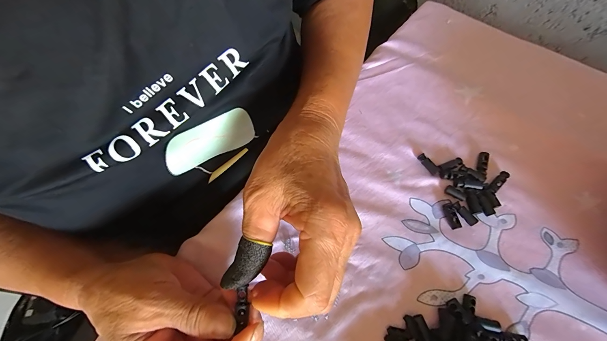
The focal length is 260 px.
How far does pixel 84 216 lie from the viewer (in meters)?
0.221

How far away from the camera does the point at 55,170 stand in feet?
0.586

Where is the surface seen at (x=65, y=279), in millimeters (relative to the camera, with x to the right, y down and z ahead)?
(-175, 80, 194)

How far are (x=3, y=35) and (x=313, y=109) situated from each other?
0.536 feet

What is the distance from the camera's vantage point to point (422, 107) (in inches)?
11.97

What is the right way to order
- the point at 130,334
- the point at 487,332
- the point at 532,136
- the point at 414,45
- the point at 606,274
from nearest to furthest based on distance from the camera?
the point at 130,334
the point at 487,332
the point at 606,274
the point at 532,136
the point at 414,45

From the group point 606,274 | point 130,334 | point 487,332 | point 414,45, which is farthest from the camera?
point 414,45

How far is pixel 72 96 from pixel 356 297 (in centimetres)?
24.4

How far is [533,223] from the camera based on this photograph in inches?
9.79

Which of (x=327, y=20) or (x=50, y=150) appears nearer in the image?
(x=50, y=150)

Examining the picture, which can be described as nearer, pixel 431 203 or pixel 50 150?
pixel 50 150

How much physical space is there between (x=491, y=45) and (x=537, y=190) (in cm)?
20.0

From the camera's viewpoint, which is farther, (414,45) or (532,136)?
(414,45)

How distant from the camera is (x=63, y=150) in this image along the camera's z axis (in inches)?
6.80

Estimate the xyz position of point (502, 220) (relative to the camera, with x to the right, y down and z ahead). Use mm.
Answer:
(188, 47, 250)

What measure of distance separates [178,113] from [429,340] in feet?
0.837

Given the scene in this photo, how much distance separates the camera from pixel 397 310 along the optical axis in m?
0.221

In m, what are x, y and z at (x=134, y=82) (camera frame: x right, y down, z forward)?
(-0.106, -0.056, 0.166)

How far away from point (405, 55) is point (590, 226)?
259 millimetres

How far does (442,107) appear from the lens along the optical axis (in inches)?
11.91

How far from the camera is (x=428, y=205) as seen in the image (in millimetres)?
259

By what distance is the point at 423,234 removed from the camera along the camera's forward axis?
9.66 inches

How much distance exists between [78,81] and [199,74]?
0.067 m
